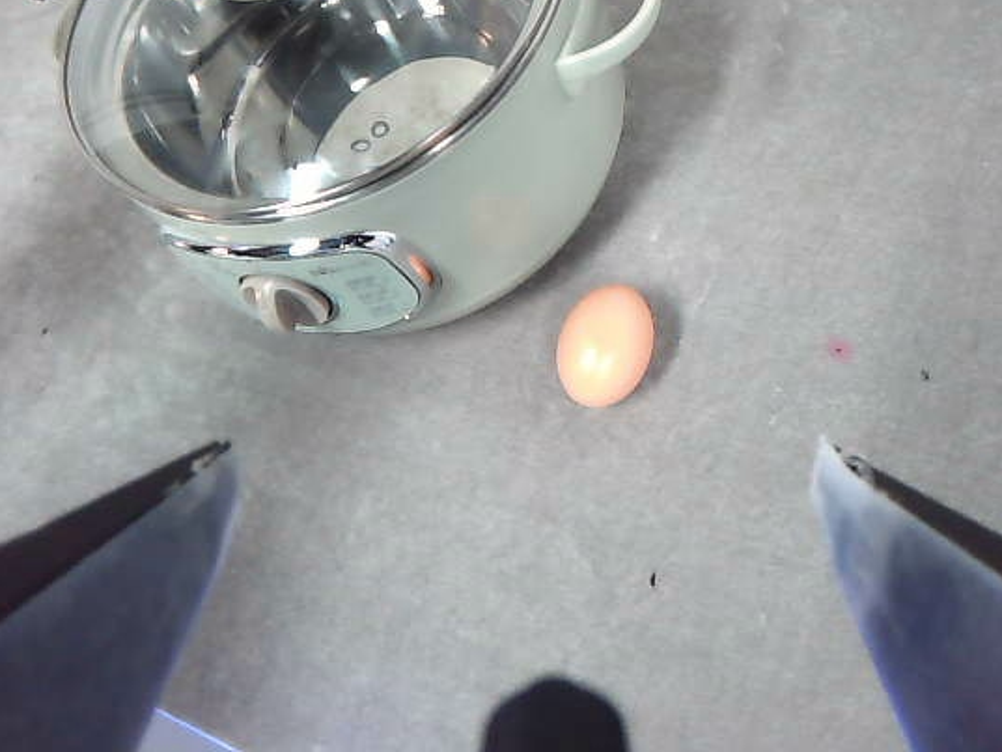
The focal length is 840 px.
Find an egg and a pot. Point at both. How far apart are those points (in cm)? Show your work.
Egg: pixel (605, 346), depth ≈ 37.3 cm
Pot: pixel (476, 213), depth ≈ 35.4 cm
Offset in the image plane ≈ 8.0 cm
Depth offset = 37.3 − 35.4 = 1.9 cm
Total distance = √(offset in the image plane² + depth offset²) = √(8.0² + 1.9²) = 8.2 cm
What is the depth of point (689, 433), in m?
0.386
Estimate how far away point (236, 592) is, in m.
0.410
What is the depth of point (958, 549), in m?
0.099
